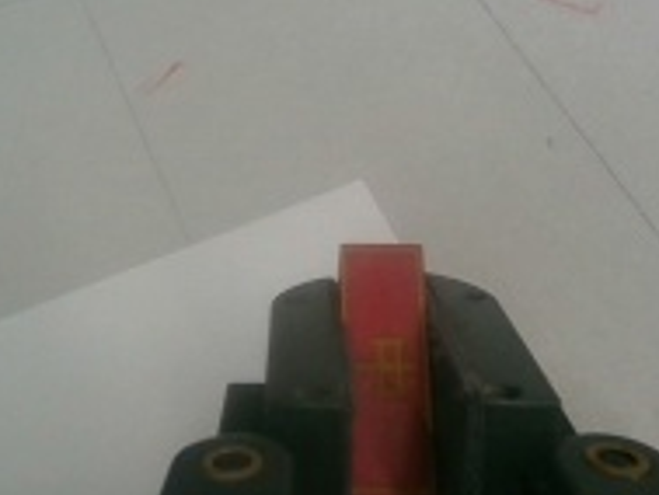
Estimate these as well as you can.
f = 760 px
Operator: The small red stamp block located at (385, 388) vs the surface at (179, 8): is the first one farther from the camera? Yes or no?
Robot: No
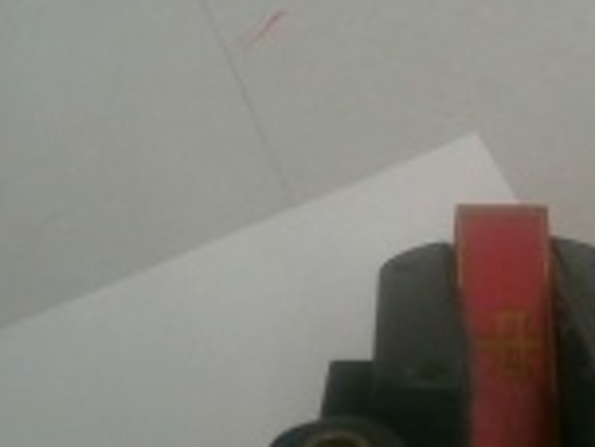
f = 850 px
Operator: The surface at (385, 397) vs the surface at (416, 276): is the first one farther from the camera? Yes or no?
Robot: No
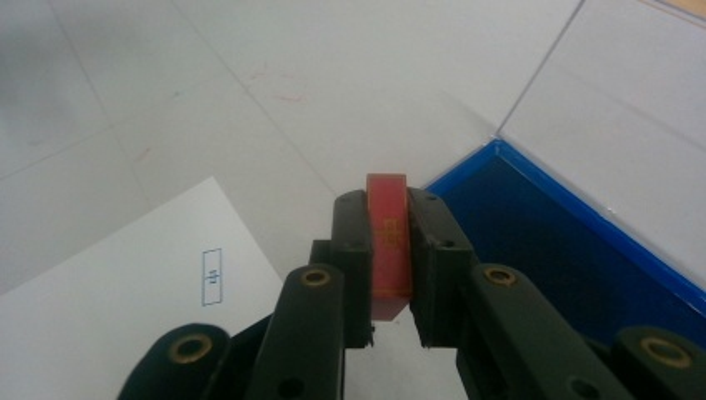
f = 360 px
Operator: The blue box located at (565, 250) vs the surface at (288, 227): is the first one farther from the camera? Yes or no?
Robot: No
